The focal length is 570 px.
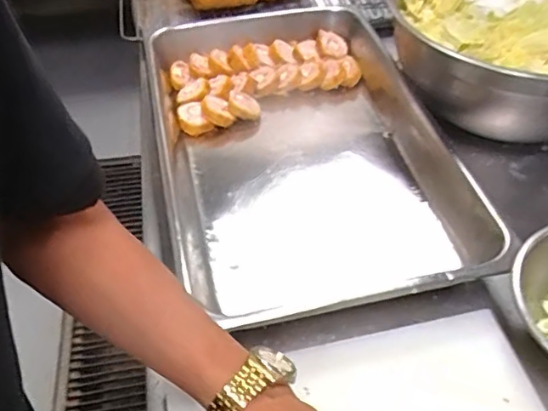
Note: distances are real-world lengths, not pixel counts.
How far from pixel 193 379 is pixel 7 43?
0.230 m

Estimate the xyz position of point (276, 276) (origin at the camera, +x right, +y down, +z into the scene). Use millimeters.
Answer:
(5, 128, 1023)

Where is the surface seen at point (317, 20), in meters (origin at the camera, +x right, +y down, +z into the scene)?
(0.068, -0.289, 0.898)

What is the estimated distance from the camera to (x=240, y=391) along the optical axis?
0.376m

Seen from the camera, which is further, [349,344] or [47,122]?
[349,344]

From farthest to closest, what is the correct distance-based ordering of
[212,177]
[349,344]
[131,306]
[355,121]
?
[355,121]
[212,177]
[349,344]
[131,306]

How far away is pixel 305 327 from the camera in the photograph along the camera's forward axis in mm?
555

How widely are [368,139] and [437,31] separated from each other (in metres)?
0.163

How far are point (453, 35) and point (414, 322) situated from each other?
1.212 feet

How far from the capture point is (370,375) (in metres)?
0.511

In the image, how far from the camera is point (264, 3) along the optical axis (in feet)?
3.157

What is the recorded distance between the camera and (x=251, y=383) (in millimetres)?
381

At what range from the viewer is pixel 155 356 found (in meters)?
0.384

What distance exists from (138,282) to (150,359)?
5.3cm

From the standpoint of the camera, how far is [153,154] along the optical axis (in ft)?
2.276

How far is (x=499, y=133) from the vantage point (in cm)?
70.7

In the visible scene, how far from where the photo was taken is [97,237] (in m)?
0.395

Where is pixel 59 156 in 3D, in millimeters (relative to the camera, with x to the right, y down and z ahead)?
(-127, -29, 342)

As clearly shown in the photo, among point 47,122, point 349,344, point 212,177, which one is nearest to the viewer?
point 47,122

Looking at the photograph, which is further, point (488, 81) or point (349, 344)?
point (488, 81)

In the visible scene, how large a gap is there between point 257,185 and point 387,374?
0.288 m

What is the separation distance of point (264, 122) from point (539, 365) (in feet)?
1.521

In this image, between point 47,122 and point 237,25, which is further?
point 237,25
